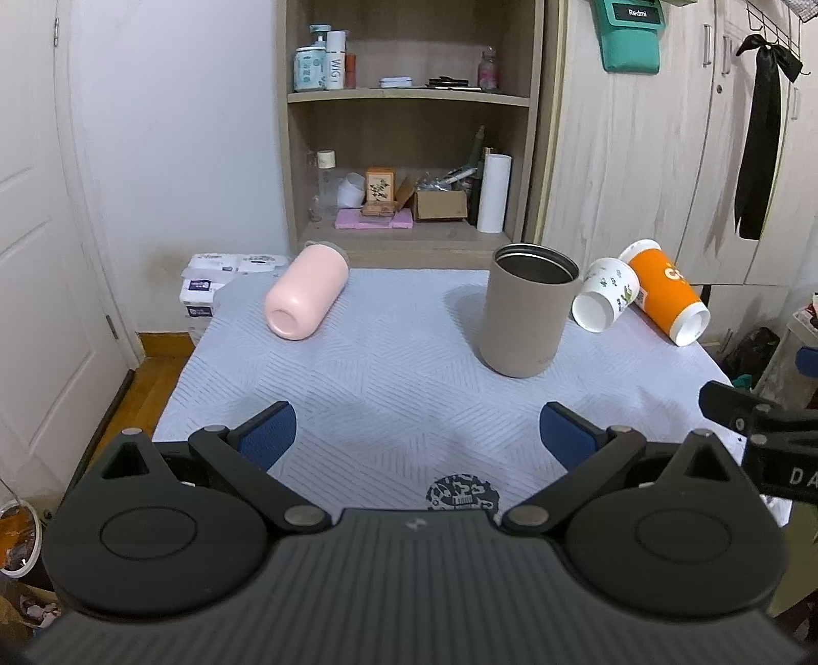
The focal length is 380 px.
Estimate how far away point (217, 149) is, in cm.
93.1
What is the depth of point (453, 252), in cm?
76.5
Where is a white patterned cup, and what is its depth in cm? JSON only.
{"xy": [609, 289], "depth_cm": 37.6}
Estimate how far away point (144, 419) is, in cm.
110.0
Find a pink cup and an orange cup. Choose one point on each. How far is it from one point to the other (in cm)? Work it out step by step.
Pink cup: pixel (302, 296), depth ≈ 34.0 cm
Orange cup: pixel (665, 296), depth ≈ 38.6 cm
Offset in the image plane ≈ 40.8 cm
Depth offset = 38.6 - 34.0 = 4.6 cm
Straight-line distance = √(offset in the image plane² + depth offset²) = √(40.8² + 4.6²) = 41.1 cm
